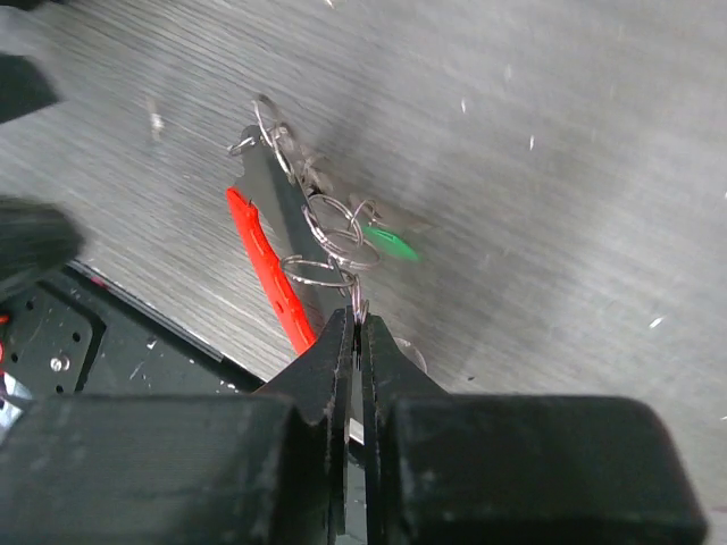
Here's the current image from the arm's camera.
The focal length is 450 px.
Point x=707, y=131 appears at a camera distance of 6.9 inches.
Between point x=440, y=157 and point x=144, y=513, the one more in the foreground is point x=144, y=513.
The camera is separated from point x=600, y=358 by 7.8 inches.
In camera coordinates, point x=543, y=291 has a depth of 7.9 inches.
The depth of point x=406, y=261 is 8.5 inches.
